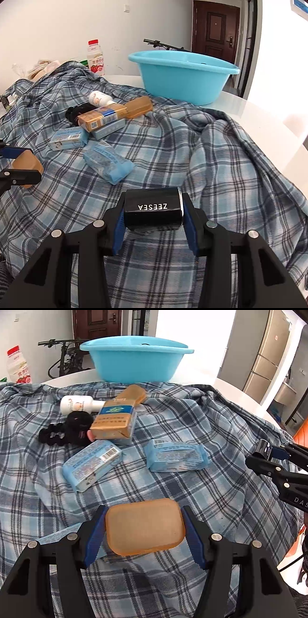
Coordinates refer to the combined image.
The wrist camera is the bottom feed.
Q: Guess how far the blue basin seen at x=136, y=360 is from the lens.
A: I'd estimate 243 mm.
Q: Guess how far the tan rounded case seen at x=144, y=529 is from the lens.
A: I'd estimate 96 mm.
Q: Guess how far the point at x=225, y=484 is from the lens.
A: I'd estimate 200 mm.
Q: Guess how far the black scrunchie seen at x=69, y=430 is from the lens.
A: I'd estimate 177 mm.
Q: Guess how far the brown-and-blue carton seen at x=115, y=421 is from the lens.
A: I'd estimate 181 mm.
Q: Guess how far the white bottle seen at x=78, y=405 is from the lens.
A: I'd estimate 216 mm.
